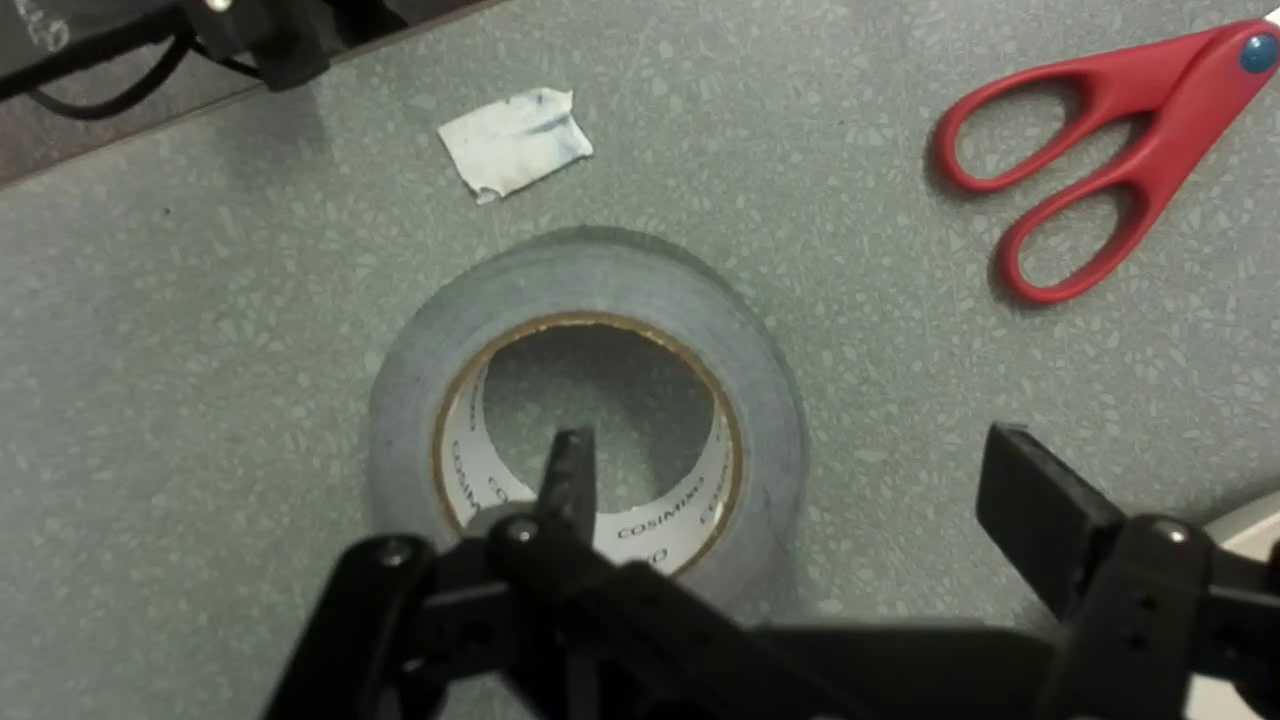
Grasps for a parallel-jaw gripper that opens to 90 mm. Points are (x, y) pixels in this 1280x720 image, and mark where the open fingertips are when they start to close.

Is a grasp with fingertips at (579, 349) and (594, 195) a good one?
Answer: Yes

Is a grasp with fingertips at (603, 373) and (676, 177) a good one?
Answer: Yes

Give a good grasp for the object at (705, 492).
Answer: [[622, 349], [676, 211]]

